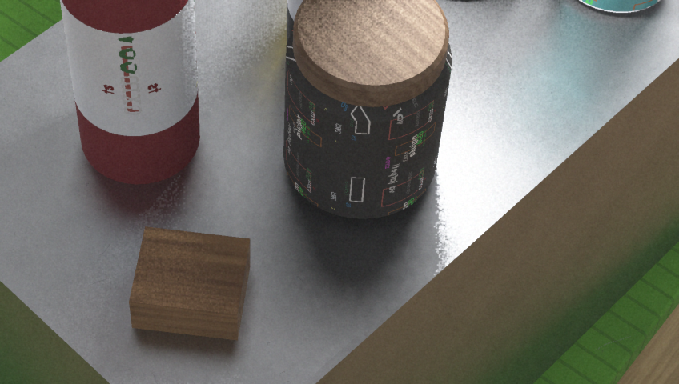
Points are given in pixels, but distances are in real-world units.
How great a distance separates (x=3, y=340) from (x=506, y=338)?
296mm

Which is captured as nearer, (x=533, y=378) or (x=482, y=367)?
(x=482, y=367)

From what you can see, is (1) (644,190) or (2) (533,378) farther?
(2) (533,378)

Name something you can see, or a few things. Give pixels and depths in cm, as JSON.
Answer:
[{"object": "block", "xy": [190, 283], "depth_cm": 75.8}]

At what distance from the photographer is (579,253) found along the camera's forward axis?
972mm

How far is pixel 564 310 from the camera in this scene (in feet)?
3.379

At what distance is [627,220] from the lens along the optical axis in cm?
101.0

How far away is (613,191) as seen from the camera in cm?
94.5

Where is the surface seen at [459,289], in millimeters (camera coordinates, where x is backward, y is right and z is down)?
(-836, 61, 49)

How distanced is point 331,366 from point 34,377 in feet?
0.568

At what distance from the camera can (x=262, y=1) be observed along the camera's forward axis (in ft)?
2.917

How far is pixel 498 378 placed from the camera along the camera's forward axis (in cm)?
100.9

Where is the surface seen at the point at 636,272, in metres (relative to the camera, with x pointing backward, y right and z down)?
(-1.116, 0.200, 0.054)

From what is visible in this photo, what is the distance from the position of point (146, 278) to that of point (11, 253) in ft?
0.251

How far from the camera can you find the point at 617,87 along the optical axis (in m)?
0.865

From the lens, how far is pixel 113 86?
29.68 inches

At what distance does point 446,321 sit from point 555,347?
238mm
